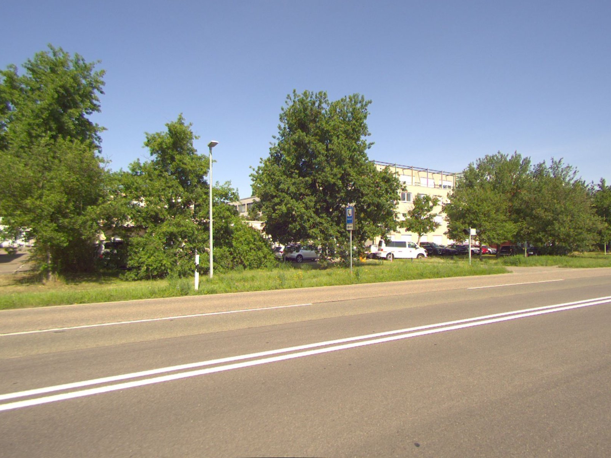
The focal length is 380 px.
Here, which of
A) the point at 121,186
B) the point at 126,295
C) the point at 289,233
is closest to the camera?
the point at 126,295

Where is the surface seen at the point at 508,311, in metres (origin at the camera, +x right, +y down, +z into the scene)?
(3.80, 1.49, 7.26)

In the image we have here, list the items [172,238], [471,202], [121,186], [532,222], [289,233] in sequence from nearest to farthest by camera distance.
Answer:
[121,186]
[172,238]
[289,233]
[471,202]
[532,222]

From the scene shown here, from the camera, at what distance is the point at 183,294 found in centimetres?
1018

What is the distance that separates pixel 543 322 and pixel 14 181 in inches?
722

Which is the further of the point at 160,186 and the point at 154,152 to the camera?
the point at 154,152

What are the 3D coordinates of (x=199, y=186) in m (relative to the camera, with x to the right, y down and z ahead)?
(-6.49, -2.48, 22.60)

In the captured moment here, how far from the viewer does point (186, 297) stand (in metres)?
9.49

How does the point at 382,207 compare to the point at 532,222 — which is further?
the point at 532,222

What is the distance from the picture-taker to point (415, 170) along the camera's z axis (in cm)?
6530

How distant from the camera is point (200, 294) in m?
9.79

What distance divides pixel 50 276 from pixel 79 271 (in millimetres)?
3839

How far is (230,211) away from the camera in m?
23.6

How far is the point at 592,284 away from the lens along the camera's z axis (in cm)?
1197

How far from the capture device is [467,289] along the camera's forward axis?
10.9 meters

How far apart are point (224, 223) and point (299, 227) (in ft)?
14.1

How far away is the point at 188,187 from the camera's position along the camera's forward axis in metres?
21.4

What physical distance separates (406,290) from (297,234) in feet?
49.0

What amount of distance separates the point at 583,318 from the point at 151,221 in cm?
1820

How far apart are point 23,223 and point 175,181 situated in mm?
7014

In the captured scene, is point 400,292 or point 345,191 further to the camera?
point 345,191

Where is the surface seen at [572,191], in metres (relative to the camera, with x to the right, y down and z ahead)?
(26.01, -3.53, 38.23)

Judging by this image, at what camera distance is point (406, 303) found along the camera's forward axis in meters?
8.23
